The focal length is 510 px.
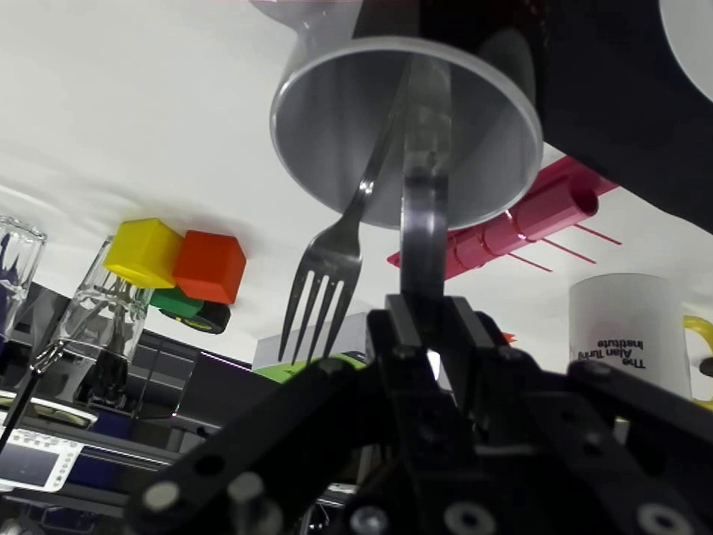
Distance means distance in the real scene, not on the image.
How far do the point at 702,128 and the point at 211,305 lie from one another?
0.490 meters

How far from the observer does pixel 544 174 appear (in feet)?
1.044

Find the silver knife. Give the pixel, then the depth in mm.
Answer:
(426, 214), 165 mm

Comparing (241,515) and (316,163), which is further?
(316,163)

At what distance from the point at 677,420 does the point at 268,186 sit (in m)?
0.322

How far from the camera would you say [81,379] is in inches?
74.02

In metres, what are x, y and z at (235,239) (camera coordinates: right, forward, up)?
(-0.113, 0.470, 0.026)

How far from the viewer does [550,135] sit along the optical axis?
28.7 cm

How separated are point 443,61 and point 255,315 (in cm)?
53.6

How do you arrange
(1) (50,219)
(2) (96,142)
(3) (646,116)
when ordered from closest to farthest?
1. (3) (646,116)
2. (2) (96,142)
3. (1) (50,219)

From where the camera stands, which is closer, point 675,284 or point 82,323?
point 675,284

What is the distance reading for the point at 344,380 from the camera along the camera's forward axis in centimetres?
11.7

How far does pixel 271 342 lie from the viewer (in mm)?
723

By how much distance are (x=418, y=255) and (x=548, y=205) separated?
18.3cm

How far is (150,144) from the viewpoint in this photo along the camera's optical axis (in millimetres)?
361

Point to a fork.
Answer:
(339,250)

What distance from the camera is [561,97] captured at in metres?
0.263

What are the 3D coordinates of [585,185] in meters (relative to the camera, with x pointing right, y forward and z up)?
(0.138, 0.316, 0.050)

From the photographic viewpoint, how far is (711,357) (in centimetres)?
52.5
